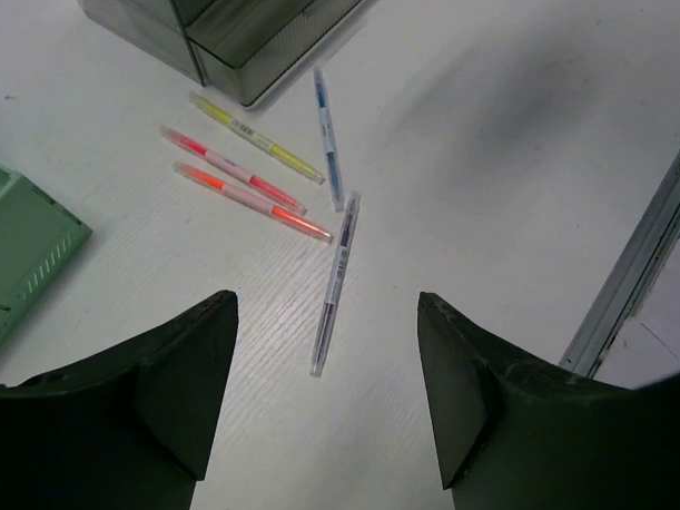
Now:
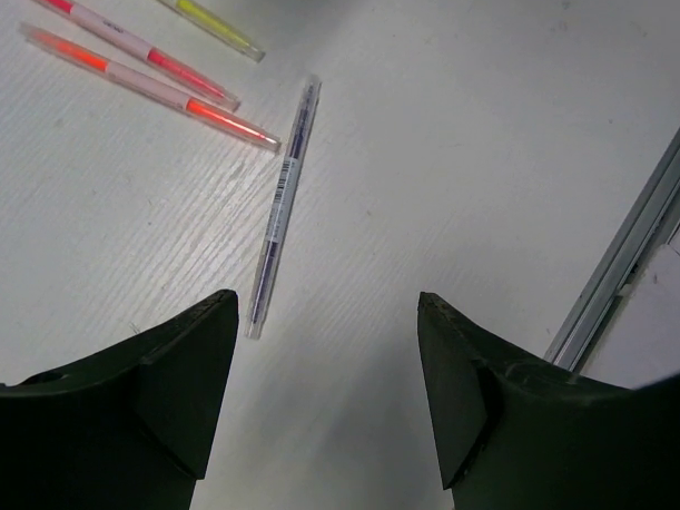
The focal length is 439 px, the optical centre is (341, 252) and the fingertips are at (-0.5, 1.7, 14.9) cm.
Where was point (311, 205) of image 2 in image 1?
[353, 279]
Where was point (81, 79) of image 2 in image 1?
[206, 194]
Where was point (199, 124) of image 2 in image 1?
[279, 223]
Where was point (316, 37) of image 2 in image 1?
[359, 169]
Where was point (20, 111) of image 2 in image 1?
[165, 213]
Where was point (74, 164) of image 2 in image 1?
[194, 247]
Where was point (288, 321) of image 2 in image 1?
[341, 364]
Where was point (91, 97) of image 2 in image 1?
[211, 205]
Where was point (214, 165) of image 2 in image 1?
[286, 250]
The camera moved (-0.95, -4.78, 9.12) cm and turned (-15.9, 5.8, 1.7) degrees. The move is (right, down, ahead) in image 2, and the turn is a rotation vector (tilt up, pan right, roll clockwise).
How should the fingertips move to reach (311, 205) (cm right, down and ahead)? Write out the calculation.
In image 1: (353, 279)
Lens distortion: small
With the camera's turn undone = (353, 279) rotated by (15.9, -5.8, -1.7) degrees = (307, 156)
Shift in y = 156 - 205 = -49 px
Pixels from centre = 156 - 252 = -96 px
Depth = (focal length * move down - pixels from centre * move ahead) / shift = (439 * (-4.78) - (-96) * 9.12) / (-49) = (-2098.42 - (-875.52)) / (-49) = -1222.9 / (-49) = 25.0 cm
Right of the camera = (x - centre x) * depth / focal length = (311 - 341) * 25.0 / 439 = -1.7 cm
Down from the camera = (y - centre y) * depth / focal length = (205 - 252) * 25.0 / 439 = -2.7 cm
From the fingertips = (right, down, depth) - fingertips = (-1.7, -2.7, 25.0) - (-0.5, 1.7, 14.9) = (-1.2, -4.4, 10.1) cm
Between the fingers? no
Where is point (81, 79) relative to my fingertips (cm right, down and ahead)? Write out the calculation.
In image 1: (206, 194)
Lens distortion: small
With the camera's turn undone = (206, 194) rotated by (15.9, -5.8, -1.7) degrees = (138, 62)
Shift in x = 138 - 81 = 57 px
Pixels from centre = 138 - 341 = -203 px
Depth = (focal length * move right - pixels from centre * move ahead) / shift = (439 * (-0.95) - (-203) * 9.12) / 57 = (-417.05 - (-1851.36)) / 57 = 1434.31 / 57 = 25.2 cm
Right of the camera: about -15.2 cm
Down from the camera: about -10.0 cm
From the fingertips = (right, down, depth) - fingertips = (-15.2, -10.0, 25.2) - (-0.5, 1.7, 14.9) = (-14.7, -11.7, 10.3) cm
Between the fingers? no
